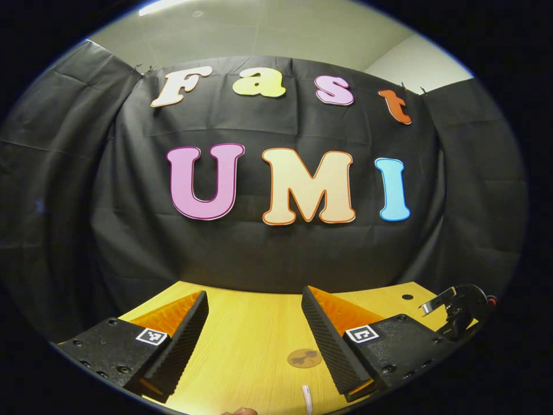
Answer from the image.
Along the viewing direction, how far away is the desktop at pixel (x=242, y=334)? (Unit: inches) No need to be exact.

The desktop at pixel (x=242, y=334) sits 16 inches from the camera.

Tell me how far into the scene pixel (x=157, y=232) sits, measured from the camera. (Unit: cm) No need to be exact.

Pixel (x=157, y=232) appears at a camera distance of 66 centimeters.

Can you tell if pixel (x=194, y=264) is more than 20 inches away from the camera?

Yes.

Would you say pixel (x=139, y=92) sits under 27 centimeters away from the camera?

No.

